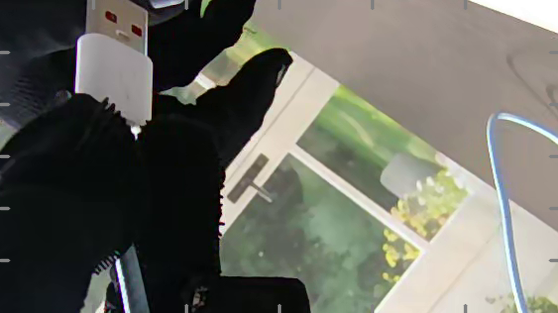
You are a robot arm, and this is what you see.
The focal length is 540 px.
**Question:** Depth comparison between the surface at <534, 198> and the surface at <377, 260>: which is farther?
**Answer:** The surface at <377, 260>.

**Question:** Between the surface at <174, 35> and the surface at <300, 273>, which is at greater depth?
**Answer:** The surface at <300, 273>.

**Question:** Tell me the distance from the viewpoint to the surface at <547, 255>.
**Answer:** About 51.5cm.

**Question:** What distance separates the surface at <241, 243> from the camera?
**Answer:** About 67.0cm.

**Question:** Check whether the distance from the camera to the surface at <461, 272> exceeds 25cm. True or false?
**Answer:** True.

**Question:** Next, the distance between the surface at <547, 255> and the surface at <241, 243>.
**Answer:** About 34.0cm.

